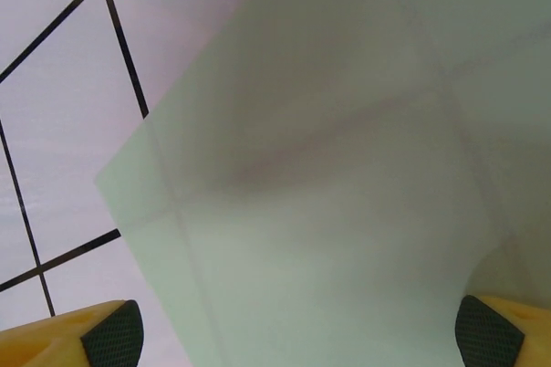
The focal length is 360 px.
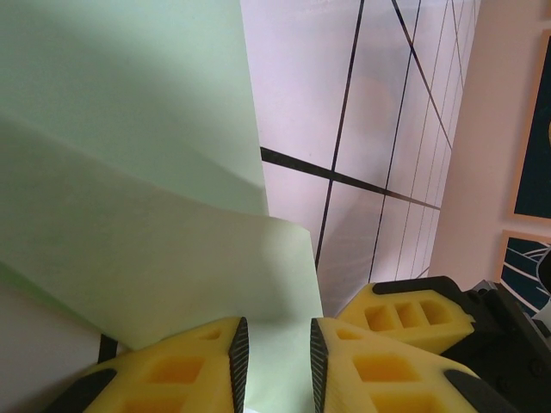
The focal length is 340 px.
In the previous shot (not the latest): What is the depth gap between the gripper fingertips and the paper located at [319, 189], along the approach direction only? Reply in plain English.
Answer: 0.028 m.
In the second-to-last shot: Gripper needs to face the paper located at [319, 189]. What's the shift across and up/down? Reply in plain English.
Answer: Roughly 0.006 m to the right and 0.022 m up.
